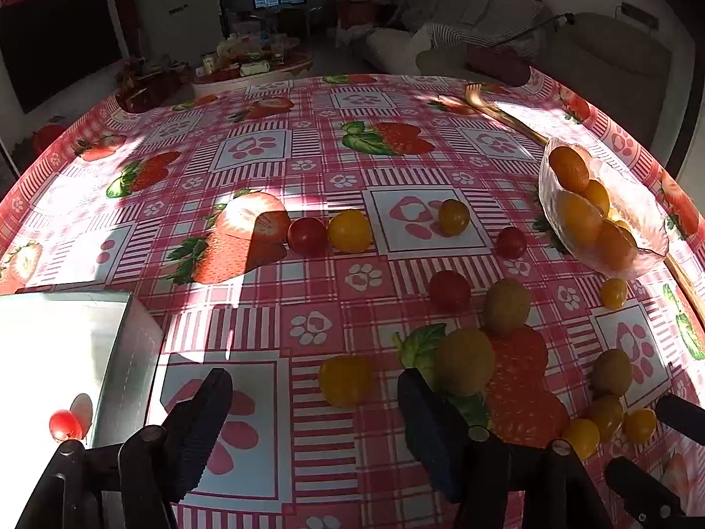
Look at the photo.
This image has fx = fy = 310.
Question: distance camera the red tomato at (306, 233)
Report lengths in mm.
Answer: The depth is 160 mm.

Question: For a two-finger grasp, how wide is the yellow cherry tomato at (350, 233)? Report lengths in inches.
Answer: Best guess: 0.9 in.

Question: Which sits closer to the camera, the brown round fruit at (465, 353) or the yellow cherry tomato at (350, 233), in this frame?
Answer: The brown round fruit is in front.

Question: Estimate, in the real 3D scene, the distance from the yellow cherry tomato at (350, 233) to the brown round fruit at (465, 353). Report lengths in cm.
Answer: Somewhere around 8.4 cm.

